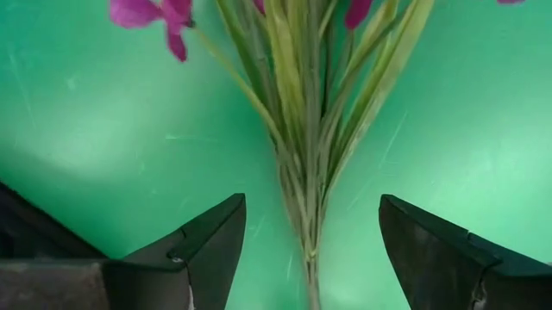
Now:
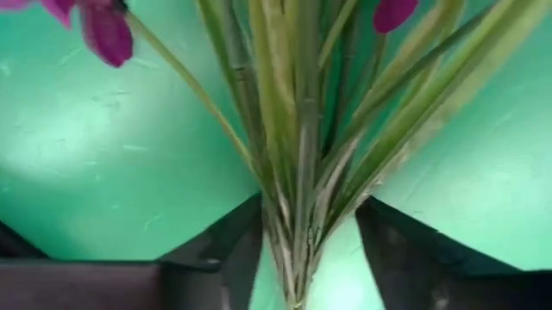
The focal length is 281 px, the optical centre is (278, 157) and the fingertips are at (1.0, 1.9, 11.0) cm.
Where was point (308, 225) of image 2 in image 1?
[316, 172]
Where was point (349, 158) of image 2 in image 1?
[340, 116]
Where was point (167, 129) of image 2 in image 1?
[199, 116]
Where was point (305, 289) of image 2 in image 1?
[317, 238]
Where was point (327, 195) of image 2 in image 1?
[327, 148]
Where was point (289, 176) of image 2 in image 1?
[299, 135]
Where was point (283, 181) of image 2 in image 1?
[295, 139]
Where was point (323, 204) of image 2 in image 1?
[325, 156]
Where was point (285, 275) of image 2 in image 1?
[301, 221]
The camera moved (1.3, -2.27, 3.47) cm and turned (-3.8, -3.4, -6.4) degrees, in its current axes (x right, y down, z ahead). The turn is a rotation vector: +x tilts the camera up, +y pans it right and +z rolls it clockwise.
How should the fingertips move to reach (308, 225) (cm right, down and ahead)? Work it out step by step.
Same point in image 1: (316, 172)
Lens distortion: small
Without the rotation = (316, 172) rotated by (3.8, 3.4, 6.4) degrees = (332, 159)
Parallax in y = 159 - 225 = -66 px
Pixels from centre = 159 - 157 = 2 px
Depth = (focal length · move down - pixels from centre · move ahead) / parallax = (281 · (-2.27) - 2 · 3.47) / (-66) = (-637.87 - 6.94) / (-66) = -644.81 / (-66) = 9.8 cm
Right of the camera = (x - centre x) · depth / focal length = (308 - 278) · 9.8 / 281 = 1.0 cm
Down from the camera = (y - centre y) · depth / focal length = (225 - 157) · 9.8 / 281 = 2.4 cm
From the fingertips = (right, down, depth) - fingertips = (1.0, 2.4, 9.8) - (1.0, 1.9, 11.0) = (0.0, 0.5, -1.2) cm
Between the fingers? yes
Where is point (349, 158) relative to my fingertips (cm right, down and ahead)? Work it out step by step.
Same point in image 1: (340, 116)
Lens distortion: small
Without the rotation = (340, 116) rotated by (3.8, 3.4, 6.4) degrees = (364, 104)
Parallax in y = 104 - 158 = -54 px
Pixels from centre = 104 - 157 = -53 px
Depth = (focal length · move down - pixels from centre · move ahead) / parallax = (281 · (-2.27) - (-53) · 3.47) / (-54) = (-637.87 - (-183.91)) / (-54) = -453.96 / (-54) = 8.4 cm
Right of the camera = (x - centre x) · depth / focal length = (349 - 278) · 8.4 / 281 = 2.1 cm
Down from the camera = (y - centre y) · depth / focal length = (158 - 157) · 8.4 / 281 = 0.0 cm
From the fingertips = (right, down, depth) - fingertips = (2.1, 0.0, 8.4) - (1.0, 1.9, 11.0) = (1.1, -1.9, -2.6) cm
Between the fingers? no
